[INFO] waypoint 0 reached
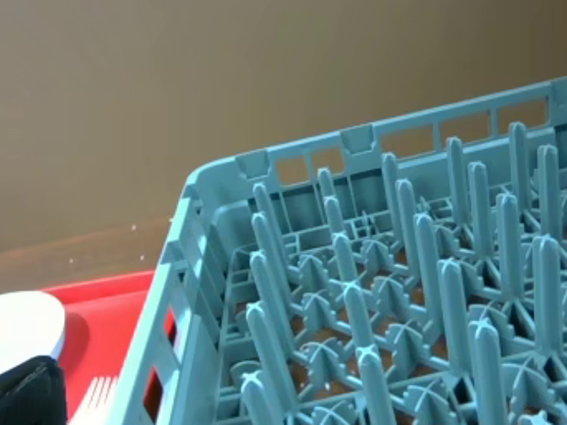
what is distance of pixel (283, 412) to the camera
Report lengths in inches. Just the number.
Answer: 12.6
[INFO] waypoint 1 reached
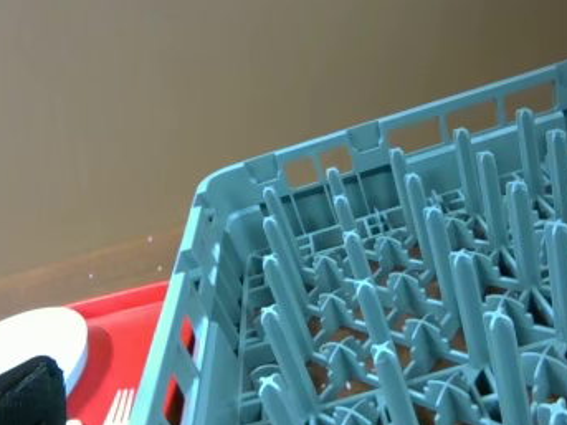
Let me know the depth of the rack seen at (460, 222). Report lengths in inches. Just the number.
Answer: 16.5
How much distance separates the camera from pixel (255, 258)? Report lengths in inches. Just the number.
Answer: 19.4
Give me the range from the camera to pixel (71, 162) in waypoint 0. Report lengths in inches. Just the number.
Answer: 24.8
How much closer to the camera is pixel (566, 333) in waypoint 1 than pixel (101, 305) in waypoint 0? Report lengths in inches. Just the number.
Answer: 8.1
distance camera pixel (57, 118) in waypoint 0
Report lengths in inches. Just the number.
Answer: 23.9
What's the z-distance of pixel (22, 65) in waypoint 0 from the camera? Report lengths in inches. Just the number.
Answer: 22.9
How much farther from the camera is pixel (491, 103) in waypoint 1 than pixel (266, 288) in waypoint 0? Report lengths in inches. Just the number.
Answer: 4.7
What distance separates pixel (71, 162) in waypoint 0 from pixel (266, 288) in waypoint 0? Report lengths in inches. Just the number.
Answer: 14.8
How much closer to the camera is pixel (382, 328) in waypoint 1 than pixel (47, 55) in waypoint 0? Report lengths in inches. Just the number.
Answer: 11.2
